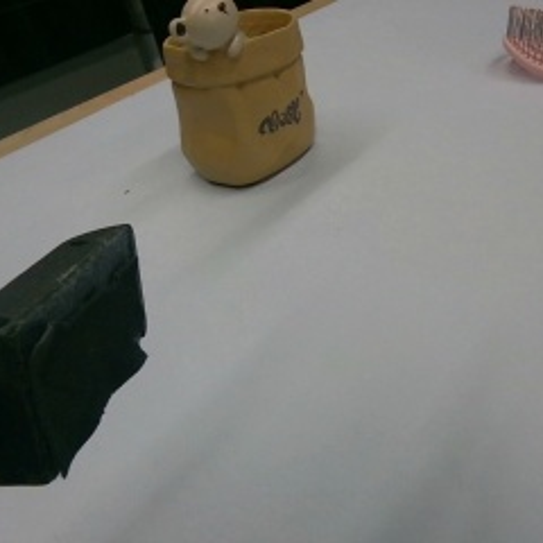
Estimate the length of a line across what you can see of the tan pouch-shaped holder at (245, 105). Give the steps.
Actual span ≈ 7.2 cm
Edge pixels: (179, 111), (303, 86)
Span in pixels = √((303 − 179)² + (111 − 86)²) = 126 px
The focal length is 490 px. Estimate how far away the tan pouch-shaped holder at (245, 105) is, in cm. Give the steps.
Distance = focal length × actual span / span in pixels = 490 × 7.2 / 126 = 28.0 cm
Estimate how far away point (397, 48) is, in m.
0.437
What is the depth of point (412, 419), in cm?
16.5
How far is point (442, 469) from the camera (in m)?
0.151
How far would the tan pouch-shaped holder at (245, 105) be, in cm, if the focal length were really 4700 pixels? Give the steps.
Distance = focal length × actual span / span in pixels = 4700 × 7.2 / 126 = 268.6 cm
